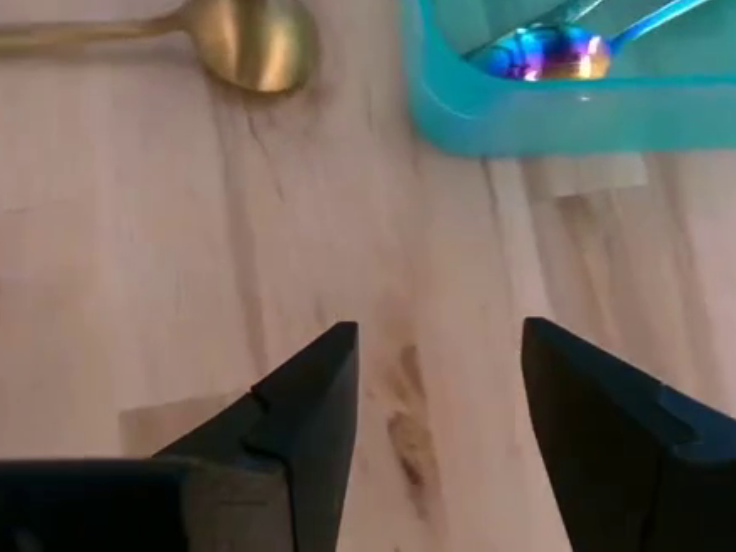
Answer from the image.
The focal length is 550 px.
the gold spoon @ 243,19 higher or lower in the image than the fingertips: higher
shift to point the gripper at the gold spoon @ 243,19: 6 centimetres to the left and 6 centimetres up
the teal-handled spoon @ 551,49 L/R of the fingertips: right
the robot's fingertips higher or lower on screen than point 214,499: higher
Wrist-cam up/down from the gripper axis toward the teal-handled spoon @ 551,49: up
